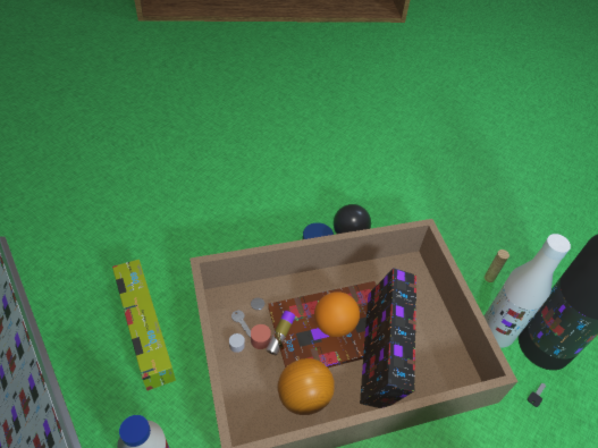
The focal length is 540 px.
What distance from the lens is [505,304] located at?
75.7cm

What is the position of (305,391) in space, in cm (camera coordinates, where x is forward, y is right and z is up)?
(68.6, 0.9, -21.7)

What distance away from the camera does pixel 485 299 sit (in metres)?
0.88

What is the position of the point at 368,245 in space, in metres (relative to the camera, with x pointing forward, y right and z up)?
(0.883, 0.116, -0.036)

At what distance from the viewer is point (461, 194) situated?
1.04 m

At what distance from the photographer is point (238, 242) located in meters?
0.93

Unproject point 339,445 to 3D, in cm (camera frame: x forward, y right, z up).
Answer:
(70.9, 5.5, -29.7)

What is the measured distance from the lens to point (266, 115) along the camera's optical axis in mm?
1156

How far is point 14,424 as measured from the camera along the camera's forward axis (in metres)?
0.61

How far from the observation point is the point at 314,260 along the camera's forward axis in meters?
0.88

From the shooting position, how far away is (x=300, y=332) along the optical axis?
809mm

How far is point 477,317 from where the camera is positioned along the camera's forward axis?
77.1 centimetres
